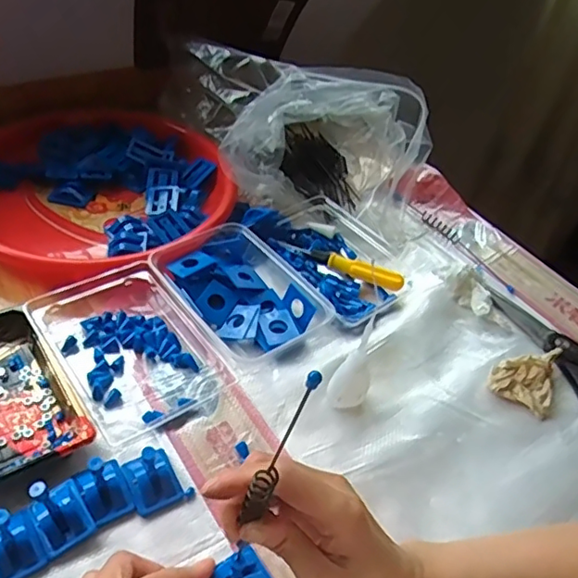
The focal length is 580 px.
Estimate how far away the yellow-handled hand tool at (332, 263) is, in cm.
60.7
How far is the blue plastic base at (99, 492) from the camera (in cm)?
39.9
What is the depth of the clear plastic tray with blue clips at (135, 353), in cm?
49.9
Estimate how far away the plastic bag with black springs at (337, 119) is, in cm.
68.4
